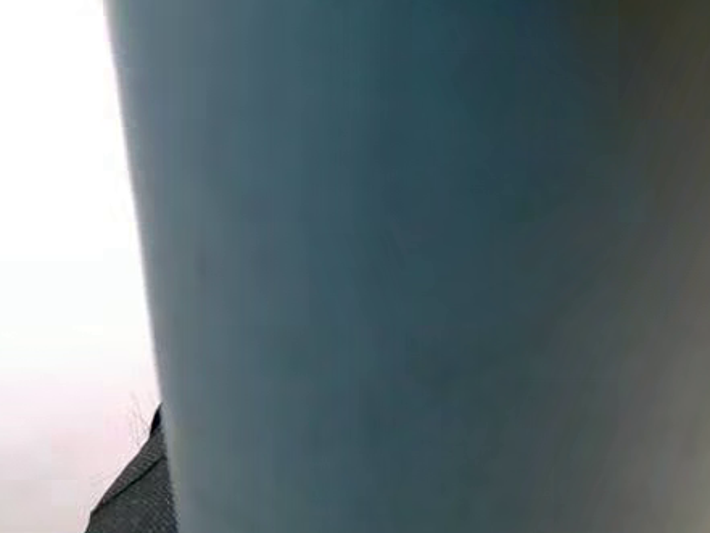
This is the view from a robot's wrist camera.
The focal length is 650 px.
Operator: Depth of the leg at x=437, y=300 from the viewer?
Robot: 52mm
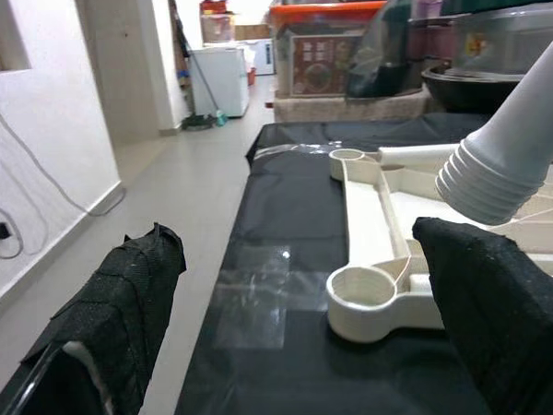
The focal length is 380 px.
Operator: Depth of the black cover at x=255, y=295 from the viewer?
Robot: 346mm
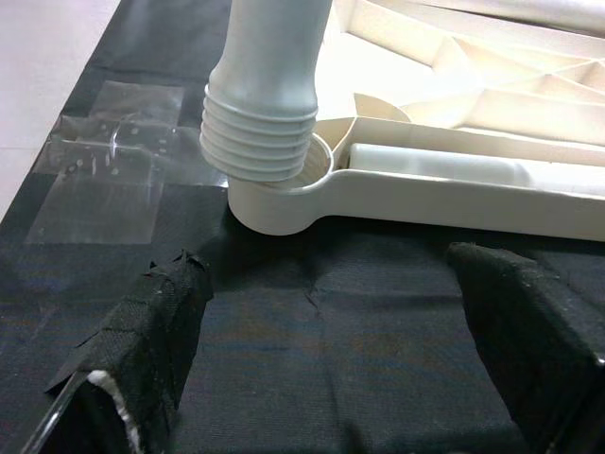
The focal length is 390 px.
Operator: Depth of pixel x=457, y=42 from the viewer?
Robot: 310mm
